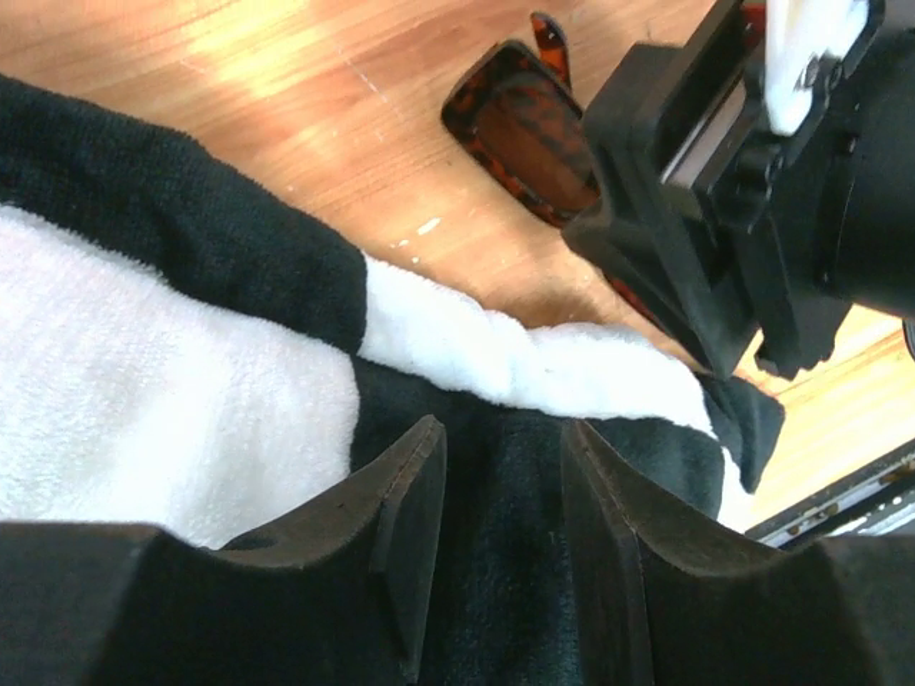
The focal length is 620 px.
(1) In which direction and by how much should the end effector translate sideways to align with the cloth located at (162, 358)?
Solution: Should be 0.065 metres to the left.
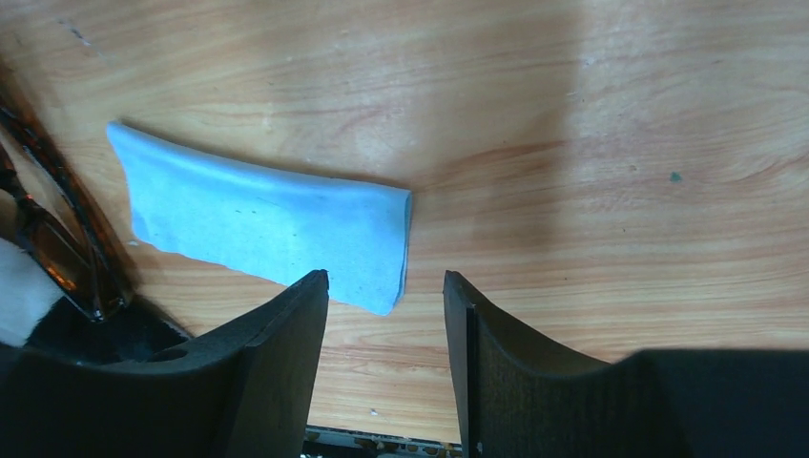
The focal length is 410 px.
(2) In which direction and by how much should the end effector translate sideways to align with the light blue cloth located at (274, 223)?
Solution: Should be 0.051 metres to the left.
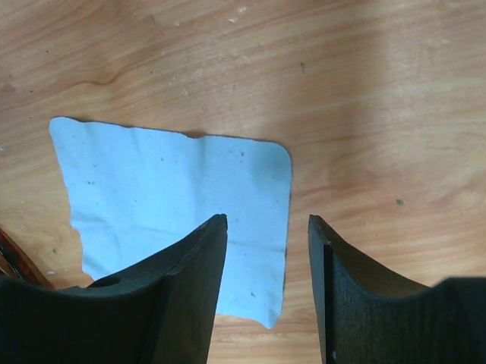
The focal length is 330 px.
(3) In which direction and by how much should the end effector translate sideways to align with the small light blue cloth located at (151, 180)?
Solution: Should be 0.067 metres to the left.
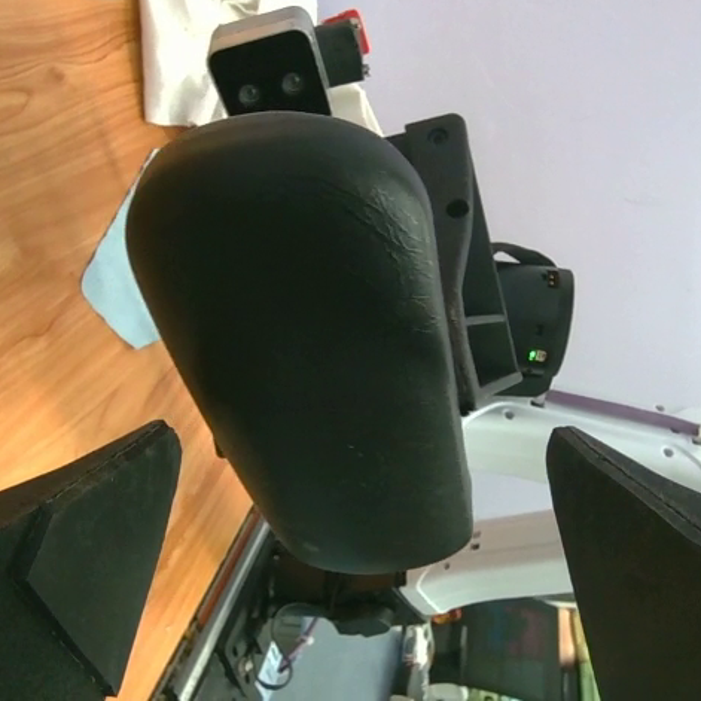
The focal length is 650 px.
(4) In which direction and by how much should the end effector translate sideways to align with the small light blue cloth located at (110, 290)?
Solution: Should be 0.164 metres to the left.
